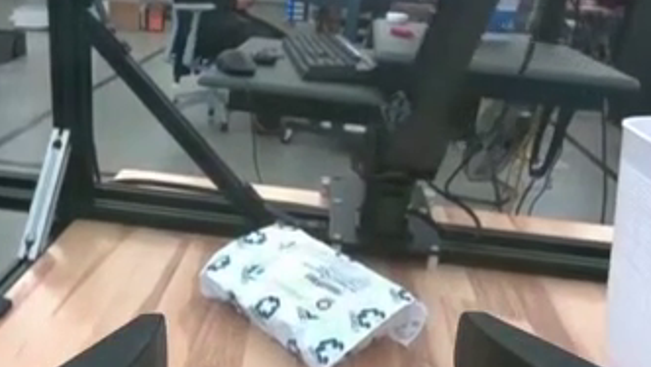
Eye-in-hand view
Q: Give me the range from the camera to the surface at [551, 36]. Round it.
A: about 1.59 m
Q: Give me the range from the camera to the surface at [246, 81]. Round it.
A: about 1.23 m
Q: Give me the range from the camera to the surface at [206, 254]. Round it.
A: about 0.69 m
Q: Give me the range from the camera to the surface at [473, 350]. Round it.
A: about 0.10 m
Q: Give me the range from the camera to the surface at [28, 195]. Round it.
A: about 0.73 m
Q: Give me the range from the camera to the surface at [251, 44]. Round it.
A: about 1.54 m
